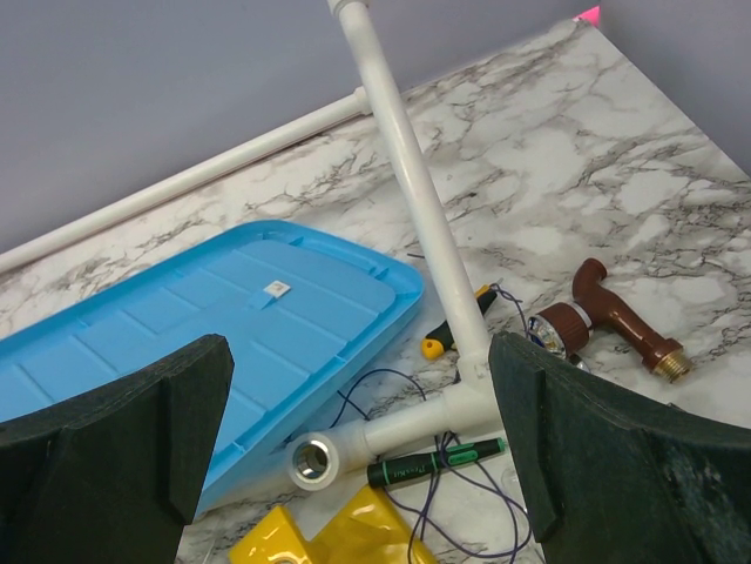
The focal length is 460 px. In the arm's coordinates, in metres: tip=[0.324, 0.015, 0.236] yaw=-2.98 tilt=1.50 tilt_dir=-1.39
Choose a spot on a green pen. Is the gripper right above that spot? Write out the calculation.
Green pen: pixel (387, 472)
Spot straight below the gripper: (474, 486)
Offset right in the picture ~ -0.057 m
Offset up in the picture ~ 0.010 m
Picture right, in the arm's axes = (cos(yaw), sin(yaw)) = (cos(-2.98), sin(-2.98)) = (-0.987, -0.161)
Picture up, in the arm's axes = (-sin(yaw), cos(yaw)) = (0.161, -0.987)
Move = offset right * picture right + offset up * picture up = -0.057 * (-0.987, -0.161) + 0.010 * (0.161, -0.987) = (0.058, -0.001) m
Goal = tip + move = (0.324, 0.015) + (0.058, -0.001) = (0.382, 0.014) m
Length of the move = sqrt(0.058**2 + (-0.001)**2) = 0.058 m
Lined up (within 0.02 m)? 0.058 >= 0.02, so no
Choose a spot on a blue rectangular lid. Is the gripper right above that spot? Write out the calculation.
Blue rectangular lid: pixel (306, 304)
Spot straight below the gripper: (474, 486)
Offset right in the picture ~ -0.116 m
Offset up in the picture ~ 0.145 m
Picture right, in the arm's axes = (cos(yaw), sin(yaw)) = (cos(-2.98), sin(-2.98)) = (-0.987, -0.161)
Picture up, in the arm's axes = (-sin(yaw), cos(yaw)) = (0.161, -0.987)
Move = offset right * picture right + offset up * picture up = -0.116 * (-0.987, -0.161) + 0.145 * (0.161, -0.987) = (0.138, -0.124) m
Goal = tip + move = (0.324, 0.015) + (0.138, -0.124) = (0.462, -0.109) m
Length of the move = sqrt(0.138**2 + (-0.124)**2) = 0.186 m
Lined up (within 0.02 m)? 0.186 >= 0.02, so no
